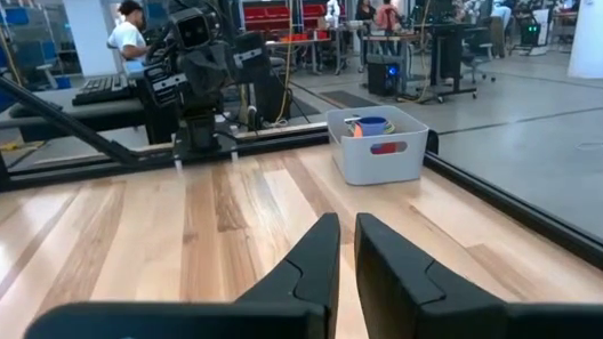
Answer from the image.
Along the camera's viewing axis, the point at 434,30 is 4.4 m out.
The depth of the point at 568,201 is 2.4 m.
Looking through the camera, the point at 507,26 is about 4.8 m away.
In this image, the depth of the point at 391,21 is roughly 4.5 m.
